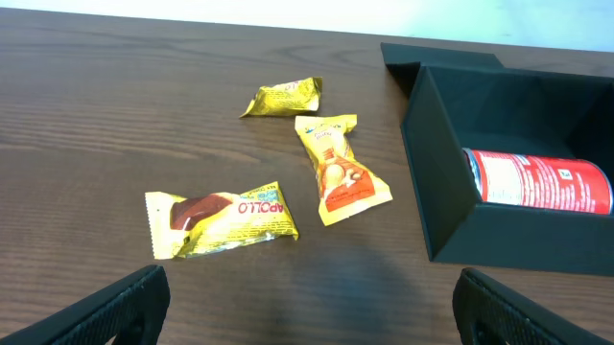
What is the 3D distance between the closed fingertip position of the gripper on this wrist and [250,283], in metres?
0.149

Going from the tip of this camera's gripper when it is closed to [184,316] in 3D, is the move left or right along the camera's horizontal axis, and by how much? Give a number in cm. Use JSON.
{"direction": "left", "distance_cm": 8.4}

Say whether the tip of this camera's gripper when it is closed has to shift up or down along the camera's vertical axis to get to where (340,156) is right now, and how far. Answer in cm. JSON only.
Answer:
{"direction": "up", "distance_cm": 4.9}

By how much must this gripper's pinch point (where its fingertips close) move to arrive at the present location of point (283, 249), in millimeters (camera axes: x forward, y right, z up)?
(156, -20, -28)

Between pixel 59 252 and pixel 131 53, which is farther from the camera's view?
pixel 131 53

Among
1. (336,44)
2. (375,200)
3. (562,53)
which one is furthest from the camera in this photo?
(562,53)

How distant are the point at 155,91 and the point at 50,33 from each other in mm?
268

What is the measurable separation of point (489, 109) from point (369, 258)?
9.16 inches

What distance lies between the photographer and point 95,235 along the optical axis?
0.817ft

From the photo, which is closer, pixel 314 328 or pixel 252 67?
pixel 314 328

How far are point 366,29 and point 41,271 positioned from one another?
22.41 inches

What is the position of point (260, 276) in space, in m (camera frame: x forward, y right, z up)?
(0.234, -0.036, -0.078)

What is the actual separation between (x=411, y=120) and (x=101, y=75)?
405mm

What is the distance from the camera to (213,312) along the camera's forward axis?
0.213m

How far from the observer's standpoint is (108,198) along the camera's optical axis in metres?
0.275

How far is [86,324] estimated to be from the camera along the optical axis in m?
0.062

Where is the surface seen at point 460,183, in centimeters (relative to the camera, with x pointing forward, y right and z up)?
(21.6, 10.6, -0.7)

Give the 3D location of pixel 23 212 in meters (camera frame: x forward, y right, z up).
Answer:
(0.260, -0.241, -0.033)

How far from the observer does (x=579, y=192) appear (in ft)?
0.719

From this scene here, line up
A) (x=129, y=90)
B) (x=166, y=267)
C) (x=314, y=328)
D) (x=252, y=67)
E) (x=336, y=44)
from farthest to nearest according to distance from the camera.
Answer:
(x=336, y=44) → (x=252, y=67) → (x=129, y=90) → (x=166, y=267) → (x=314, y=328)

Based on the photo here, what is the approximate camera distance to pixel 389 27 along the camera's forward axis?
569 mm

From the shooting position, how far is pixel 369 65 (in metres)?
0.479

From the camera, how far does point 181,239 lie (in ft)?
0.739

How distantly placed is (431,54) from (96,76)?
506mm

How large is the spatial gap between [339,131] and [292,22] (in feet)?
1.154

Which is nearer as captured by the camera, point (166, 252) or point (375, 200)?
point (166, 252)

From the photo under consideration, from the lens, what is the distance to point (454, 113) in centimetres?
35.7
